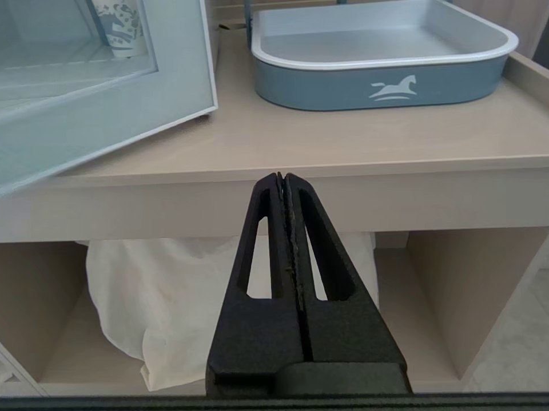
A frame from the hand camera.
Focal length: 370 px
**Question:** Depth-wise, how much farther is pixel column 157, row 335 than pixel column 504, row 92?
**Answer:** Pixel column 157, row 335 is 7.9 inches farther back.

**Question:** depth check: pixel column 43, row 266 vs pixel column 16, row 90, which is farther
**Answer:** Looks like pixel column 43, row 266.

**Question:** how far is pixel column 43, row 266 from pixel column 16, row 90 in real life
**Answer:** ~16.3 inches

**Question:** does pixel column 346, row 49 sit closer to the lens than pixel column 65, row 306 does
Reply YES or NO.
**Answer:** YES

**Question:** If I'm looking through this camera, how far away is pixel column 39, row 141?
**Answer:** Depth: 13.7 inches.

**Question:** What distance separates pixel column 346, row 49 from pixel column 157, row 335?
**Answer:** About 24.4 inches.

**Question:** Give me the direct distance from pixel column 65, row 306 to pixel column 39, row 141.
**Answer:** It's about 22.7 inches.

